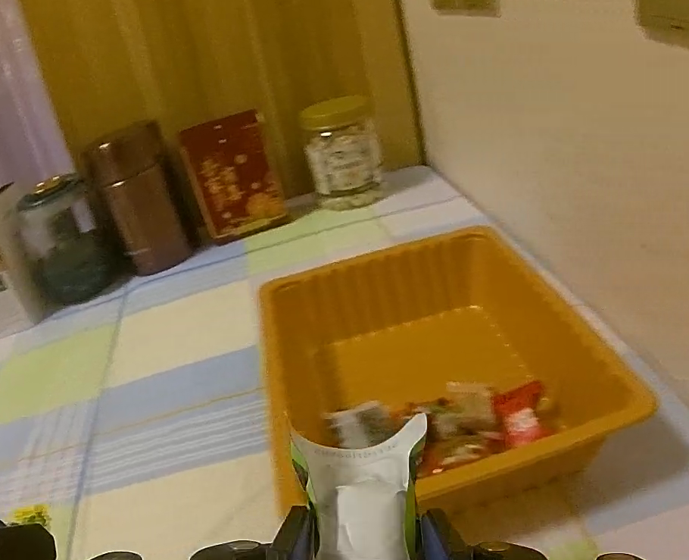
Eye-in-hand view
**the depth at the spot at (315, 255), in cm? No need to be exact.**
Depth: 67cm.

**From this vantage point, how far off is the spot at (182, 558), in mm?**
About 330mm from the camera.

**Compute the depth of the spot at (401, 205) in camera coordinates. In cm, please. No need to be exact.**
74cm from the camera.

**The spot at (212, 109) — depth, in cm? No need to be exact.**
That's 77cm.

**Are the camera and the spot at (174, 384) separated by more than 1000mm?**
Nope.

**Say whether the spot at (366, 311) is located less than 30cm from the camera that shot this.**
Nope.

